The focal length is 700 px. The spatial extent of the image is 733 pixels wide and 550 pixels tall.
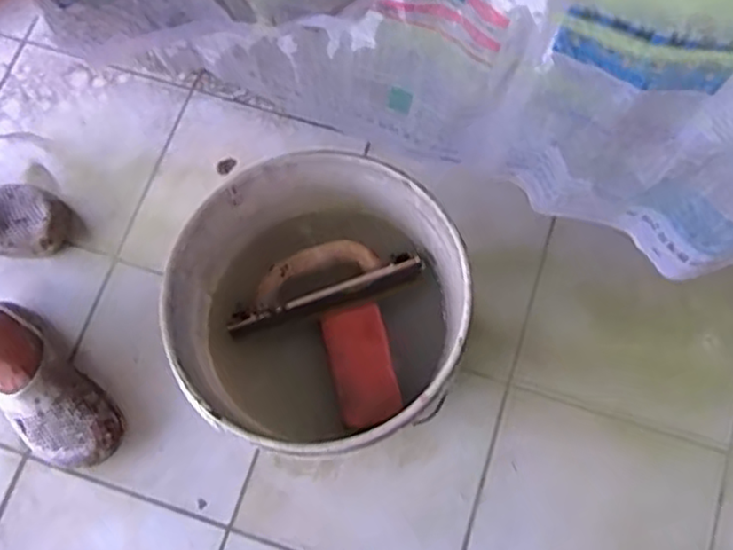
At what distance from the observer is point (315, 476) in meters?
0.98

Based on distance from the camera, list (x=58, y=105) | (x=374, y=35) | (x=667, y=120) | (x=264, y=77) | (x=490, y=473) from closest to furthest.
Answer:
(x=667, y=120) → (x=374, y=35) → (x=264, y=77) → (x=490, y=473) → (x=58, y=105)

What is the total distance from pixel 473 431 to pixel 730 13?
27.29 inches

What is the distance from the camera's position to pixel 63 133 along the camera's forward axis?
3.706ft

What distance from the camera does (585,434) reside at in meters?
1.00

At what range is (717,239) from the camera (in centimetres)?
59.5

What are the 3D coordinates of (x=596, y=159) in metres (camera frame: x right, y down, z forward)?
(0.189, -0.095, 0.573)

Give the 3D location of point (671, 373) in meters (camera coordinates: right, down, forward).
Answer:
(0.440, 0.143, 1.009)

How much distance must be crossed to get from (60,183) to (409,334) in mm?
645

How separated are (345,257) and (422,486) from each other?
362 millimetres

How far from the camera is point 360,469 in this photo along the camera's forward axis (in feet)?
3.18

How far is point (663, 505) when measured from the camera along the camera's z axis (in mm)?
968

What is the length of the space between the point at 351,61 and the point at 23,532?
81.1 cm

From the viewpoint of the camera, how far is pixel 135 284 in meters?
1.07

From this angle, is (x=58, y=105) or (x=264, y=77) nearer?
(x=264, y=77)

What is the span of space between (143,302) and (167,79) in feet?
1.22

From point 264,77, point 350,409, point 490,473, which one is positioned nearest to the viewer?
point 264,77

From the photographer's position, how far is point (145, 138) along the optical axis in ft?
3.69

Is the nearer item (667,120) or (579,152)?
(667,120)

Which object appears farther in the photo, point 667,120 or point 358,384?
point 358,384

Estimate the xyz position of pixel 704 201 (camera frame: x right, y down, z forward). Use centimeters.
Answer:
(27.7, -6.0, 57.3)

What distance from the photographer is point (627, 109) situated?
0.50 metres

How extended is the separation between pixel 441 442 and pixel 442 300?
270 mm
